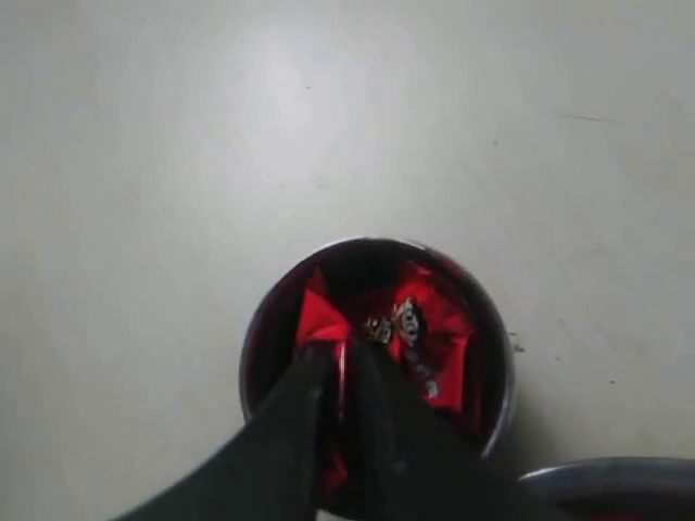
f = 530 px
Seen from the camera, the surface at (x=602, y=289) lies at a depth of 19.8 cm.
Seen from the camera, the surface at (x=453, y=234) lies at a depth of 21.5 cm.
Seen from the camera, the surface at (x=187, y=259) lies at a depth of 23.4 cm.
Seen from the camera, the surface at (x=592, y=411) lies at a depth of 18.6 cm.
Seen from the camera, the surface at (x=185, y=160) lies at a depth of 25.1 cm.
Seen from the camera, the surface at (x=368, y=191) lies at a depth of 22.8 cm.
